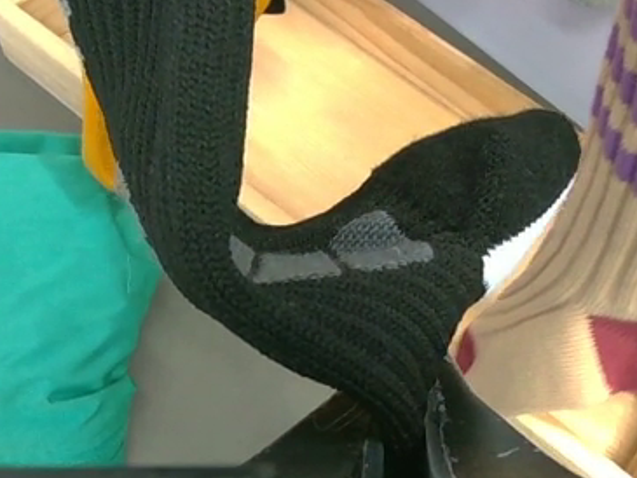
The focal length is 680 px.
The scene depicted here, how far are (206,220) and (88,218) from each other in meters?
0.323

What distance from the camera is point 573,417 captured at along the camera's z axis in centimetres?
43.9

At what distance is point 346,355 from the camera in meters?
0.090

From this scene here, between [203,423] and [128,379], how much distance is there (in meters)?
0.061

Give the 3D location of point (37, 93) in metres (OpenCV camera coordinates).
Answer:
(-0.212, -0.110, 0.550)

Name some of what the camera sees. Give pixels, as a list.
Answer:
- black sock (290, 266)

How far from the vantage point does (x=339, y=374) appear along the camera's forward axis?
0.091m

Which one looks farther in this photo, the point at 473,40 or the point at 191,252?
the point at 473,40

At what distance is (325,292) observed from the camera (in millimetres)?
92

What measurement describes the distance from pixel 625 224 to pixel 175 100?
0.161 metres

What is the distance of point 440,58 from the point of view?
56.1cm

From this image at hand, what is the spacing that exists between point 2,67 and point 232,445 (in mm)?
351

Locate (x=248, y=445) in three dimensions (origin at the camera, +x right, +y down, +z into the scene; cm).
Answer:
(-4.2, 12.6, 41.8)

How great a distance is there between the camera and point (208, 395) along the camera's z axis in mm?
433

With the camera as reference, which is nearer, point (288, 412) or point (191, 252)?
point (191, 252)

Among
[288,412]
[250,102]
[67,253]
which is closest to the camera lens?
[67,253]

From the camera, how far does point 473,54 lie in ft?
2.106

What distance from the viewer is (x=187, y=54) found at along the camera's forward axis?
0.077m
